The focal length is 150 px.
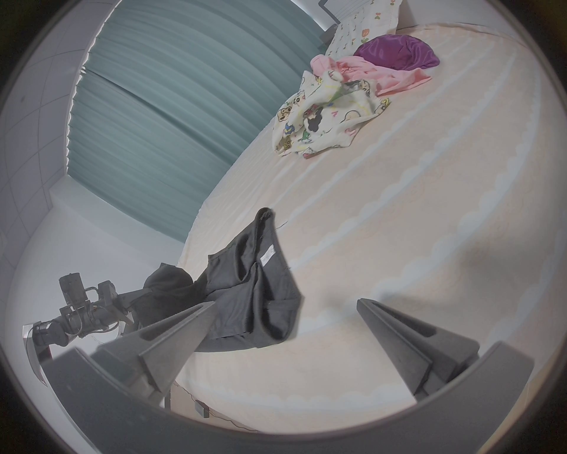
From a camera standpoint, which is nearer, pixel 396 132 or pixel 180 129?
pixel 396 132

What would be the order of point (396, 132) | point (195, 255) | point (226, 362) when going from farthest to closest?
point (195, 255) → point (226, 362) → point (396, 132)

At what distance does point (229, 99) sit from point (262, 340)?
1.713m

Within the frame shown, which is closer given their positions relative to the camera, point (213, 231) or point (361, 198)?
point (361, 198)

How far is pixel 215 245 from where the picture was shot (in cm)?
47.5

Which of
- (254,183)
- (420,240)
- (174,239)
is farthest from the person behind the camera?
(174,239)

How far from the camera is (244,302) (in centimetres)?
20.8

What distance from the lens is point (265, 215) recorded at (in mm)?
289

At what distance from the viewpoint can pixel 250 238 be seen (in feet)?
0.914

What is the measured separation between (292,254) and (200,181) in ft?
6.265

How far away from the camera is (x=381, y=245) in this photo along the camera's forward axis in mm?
124

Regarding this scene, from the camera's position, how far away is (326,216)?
0.629 feet

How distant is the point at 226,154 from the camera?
4.990 feet

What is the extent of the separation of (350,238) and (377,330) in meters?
0.100

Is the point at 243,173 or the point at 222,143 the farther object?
the point at 222,143

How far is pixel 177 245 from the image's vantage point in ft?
7.447

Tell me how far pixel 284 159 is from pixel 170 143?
1.696 m

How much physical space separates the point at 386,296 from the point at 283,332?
0.352ft

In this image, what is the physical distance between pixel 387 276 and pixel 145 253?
9.086 ft

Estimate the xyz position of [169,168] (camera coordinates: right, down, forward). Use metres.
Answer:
(-1.362, -0.711, 1.497)

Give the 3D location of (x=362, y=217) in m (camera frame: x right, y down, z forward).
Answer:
(0.085, -0.011, 0.152)

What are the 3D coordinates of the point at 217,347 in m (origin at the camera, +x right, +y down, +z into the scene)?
(-0.114, 0.209, 0.212)

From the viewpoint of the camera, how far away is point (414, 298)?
0.085 metres
